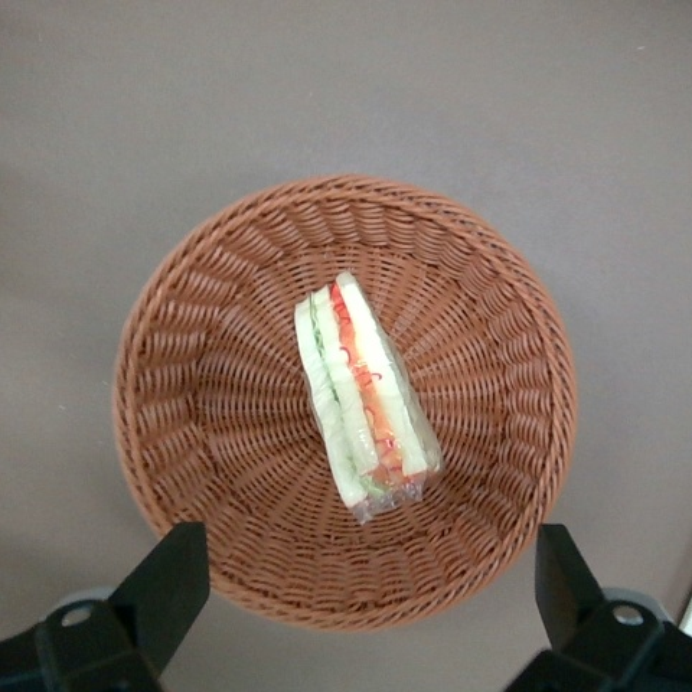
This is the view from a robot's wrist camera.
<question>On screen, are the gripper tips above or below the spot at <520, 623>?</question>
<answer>Above.</answer>
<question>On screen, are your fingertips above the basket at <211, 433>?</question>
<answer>No.</answer>
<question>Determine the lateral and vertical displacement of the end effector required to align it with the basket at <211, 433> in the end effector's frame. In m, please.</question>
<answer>0.132 metres left, then 0.042 metres down.</answer>
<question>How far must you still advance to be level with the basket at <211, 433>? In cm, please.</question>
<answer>22.7 centimetres.</answer>
